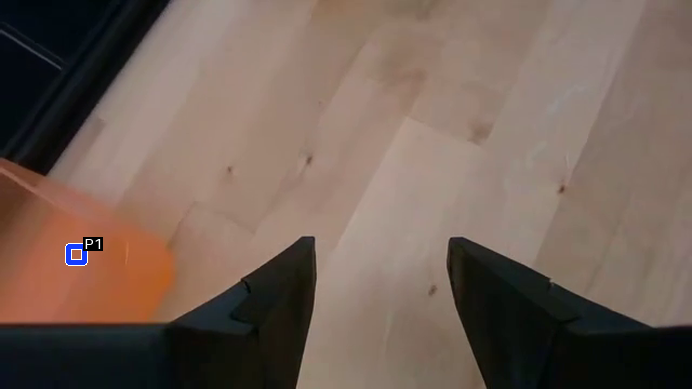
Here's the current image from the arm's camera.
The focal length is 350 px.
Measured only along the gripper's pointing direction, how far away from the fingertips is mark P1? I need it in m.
0.100 metres along the approach axis.

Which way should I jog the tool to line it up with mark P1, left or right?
Left, judging by the image.

